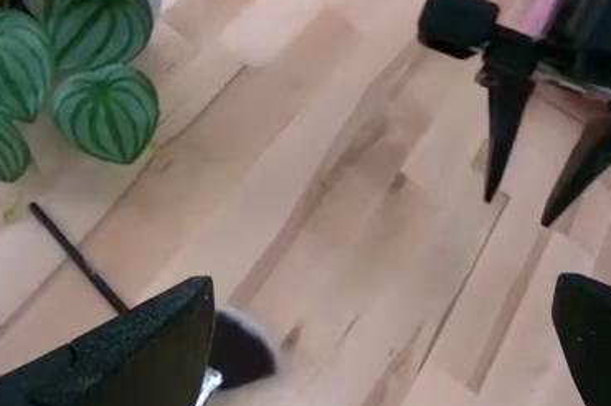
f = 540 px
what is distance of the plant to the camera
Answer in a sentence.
It's 11.2 inches away.

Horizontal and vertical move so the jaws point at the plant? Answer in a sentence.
Move 7.1 inches to the left and 1.2 inches up to align with the plant.

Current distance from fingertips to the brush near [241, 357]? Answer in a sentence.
The brush near [241, 357] is 9.1 inches away.

